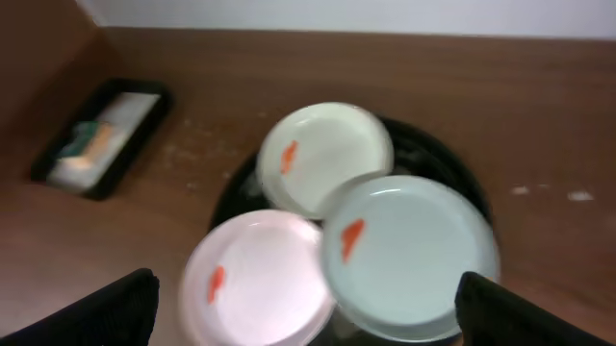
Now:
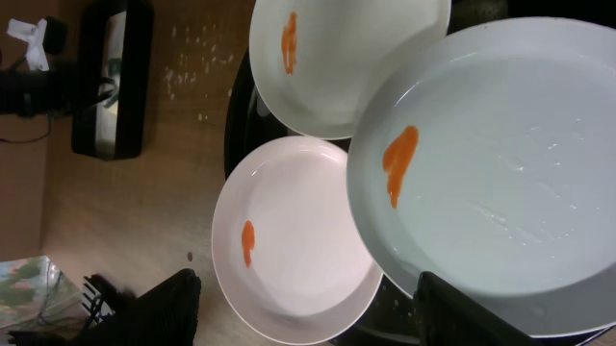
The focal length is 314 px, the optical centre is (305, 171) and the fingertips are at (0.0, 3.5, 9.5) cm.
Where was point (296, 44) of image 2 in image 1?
[294, 158]
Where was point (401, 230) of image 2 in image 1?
[347, 281]
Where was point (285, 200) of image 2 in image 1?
[257, 255]
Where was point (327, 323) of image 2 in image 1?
out of view
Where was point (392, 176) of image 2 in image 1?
[346, 245]
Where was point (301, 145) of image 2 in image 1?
[282, 218]
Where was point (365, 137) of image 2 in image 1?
[332, 220]
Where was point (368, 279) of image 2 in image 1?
[312, 321]
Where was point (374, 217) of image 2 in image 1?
[331, 270]
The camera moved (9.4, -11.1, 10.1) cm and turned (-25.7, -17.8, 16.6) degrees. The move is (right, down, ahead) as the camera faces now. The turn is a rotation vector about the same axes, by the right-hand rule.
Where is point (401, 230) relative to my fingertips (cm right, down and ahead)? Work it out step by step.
In image 1: (347, 281)
Lens distortion: small
Without the rotation = (347, 281) rotated by (25.7, 17.8, -16.6) degrees = (462, 108)
Parallax in y = 108 - 230 = -122 px
Pixels from centre = 108 - 171 = -63 px
Depth = (focal length × move down - pixels from centre × move ahead) / parallax = (314 × (-11.1) - (-63) × 10.1) / (-122) = (-3485.4 - (-636.3)) / (-122) = -2849.1 / (-122) = 23.4 cm
Right of the camera = (x - centre x) × depth / focal length = (401 - 305) × 23.4 / 314 = 7.2 cm
Down from the camera = (y - centre y) × depth / focal length = (230 - 171) × 23.4 / 314 = 4.4 cm
From the fingertips = (right, down, depth) - fingertips = (7.2, 4.4, 23.4) - (0.0, 3.5, 9.5) = (7.2, 0.9, 13.9) cm
Would the fingertips close on that exact spot? no
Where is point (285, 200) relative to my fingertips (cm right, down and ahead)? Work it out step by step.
In image 1: (257, 255)
Lens distortion: small
Without the rotation = (257, 255) rotated by (25.7, 17.8, -16.6) degrees = (361, 108)
Parallax in y = 108 - 200 = -92 px
Pixels from centre = 108 - 171 = -63 px
Depth = (focal length × move down - pixels from centre × move ahead) / parallax = (314 × (-11.1) - (-63) × 10.1) / (-92) = (-3485.4 - (-636.3)) / (-92) = -2849.1 / (-92) = 31.0 cm
Right of the camera = (x - centre x) × depth / focal length = (285 - 305) × 31.0 / 314 = -2.0 cm
Down from the camera = (y - centre y) × depth / focal length = (200 - 171) × 31.0 / 314 = 2.9 cm
From the fingertips = (right, down, depth) - fingertips = (-2.0, 2.9, 31.0) - (0.0, 3.5, 9.5) = (-2.0, -0.6, 21.5) cm
Would the fingertips close on that exact spot? no
